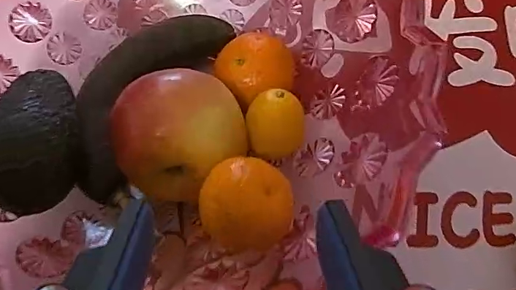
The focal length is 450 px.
If the avocado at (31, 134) slid into the tangerine at (246, 199), which way would the tangerine at (246, 199) get knocked from the camera's view, left or right? Right
If this photo were turned upside down, which would then appear lower in it: the tangerine at (246, 199) or the avocado? The avocado
If the tangerine at (246, 199) were turned to face the avocado, would it be facing to the right or left in the photo? Left
